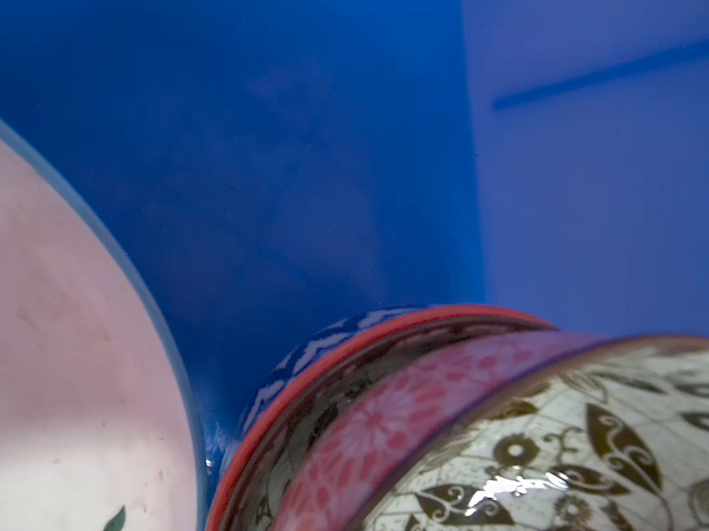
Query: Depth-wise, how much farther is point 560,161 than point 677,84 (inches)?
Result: 1.2 inches
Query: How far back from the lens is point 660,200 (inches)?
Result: 5.3 inches
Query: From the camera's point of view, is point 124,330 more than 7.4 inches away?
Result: No
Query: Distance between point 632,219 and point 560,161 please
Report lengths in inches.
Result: 1.0 inches
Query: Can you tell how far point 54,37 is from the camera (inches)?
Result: 4.5 inches
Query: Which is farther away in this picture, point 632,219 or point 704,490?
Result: Point 632,219
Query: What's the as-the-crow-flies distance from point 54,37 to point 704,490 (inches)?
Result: 7.3 inches
